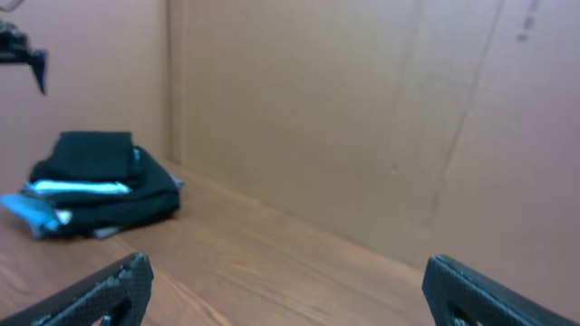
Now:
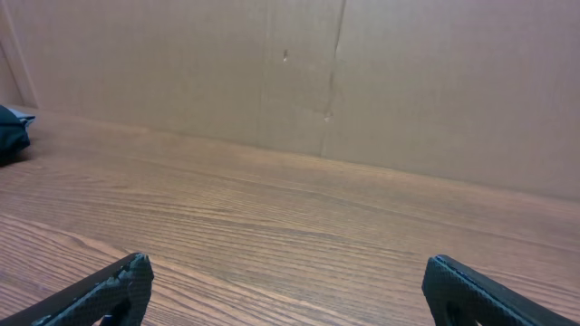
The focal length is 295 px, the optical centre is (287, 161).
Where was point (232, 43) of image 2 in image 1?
[346, 150]
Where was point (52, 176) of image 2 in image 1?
[190, 239]
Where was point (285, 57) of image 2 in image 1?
[392, 171]
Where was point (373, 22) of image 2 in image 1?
[486, 157]
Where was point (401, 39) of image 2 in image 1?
[514, 178]
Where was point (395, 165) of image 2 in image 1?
hidden
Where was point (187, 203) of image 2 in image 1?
[289, 294]
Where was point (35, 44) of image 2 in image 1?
[194, 123]
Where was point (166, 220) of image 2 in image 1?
[272, 309]
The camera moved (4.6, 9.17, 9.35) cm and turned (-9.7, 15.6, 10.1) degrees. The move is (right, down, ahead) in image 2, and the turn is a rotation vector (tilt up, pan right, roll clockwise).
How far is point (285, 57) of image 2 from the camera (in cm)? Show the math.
Same point in image 1: (392, 171)
Lens distortion: small
With the camera's turn undone = (392, 171) rotated by (9.7, -15.6, -10.1) degrees = (304, 111)
Disparity in y = 111 - 57 = 54 px
Pixels from centre = 111 - 161 = -50 px
Depth = (focal length * move down - pixels from centre * move ahead) / disparity = (295 * 9.17 - (-50) * 9.35) / 54 = (2705.15 - (-467.5)) / 54 = 3172.65 / 54 = 58.8 cm
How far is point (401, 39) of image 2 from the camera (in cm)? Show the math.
Same point in image 1: (514, 178)
Lens distortion: small
With the camera's turn undone = (514, 178) rotated by (9.7, -15.6, -10.1) degrees = (404, 101)
Disparity in y = 101 - 39 = 62 px
Pixels from centre = 101 - 161 = -60 px
Depth = (focal length * move down - pixels from centre * move ahead) / disparity = (295 * 9.17 - (-60) * 9.35) / 62 = (2705.15 - (-561)) / 62 = 3266.15 / 62 = 52.7 cm
